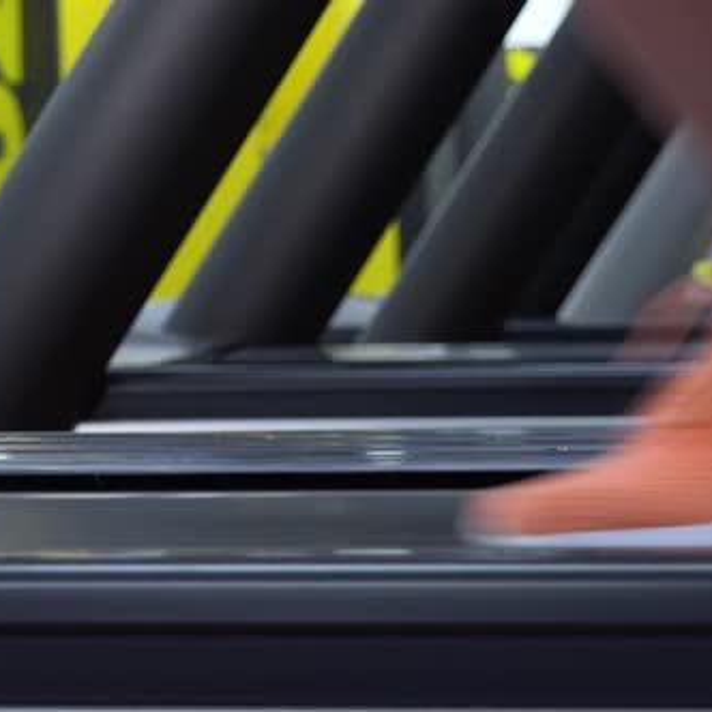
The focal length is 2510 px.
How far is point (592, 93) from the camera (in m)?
2.511
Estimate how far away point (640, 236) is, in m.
3.225
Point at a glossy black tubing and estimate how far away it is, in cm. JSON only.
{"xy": [509, 202], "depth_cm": 246.9}
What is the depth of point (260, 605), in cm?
126.8
